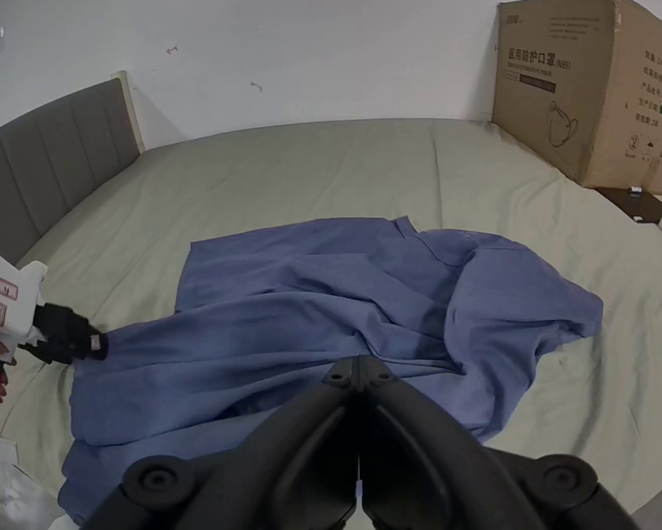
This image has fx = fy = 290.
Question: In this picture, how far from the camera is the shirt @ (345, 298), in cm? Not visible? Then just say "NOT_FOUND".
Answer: I'd estimate 30.7 cm.

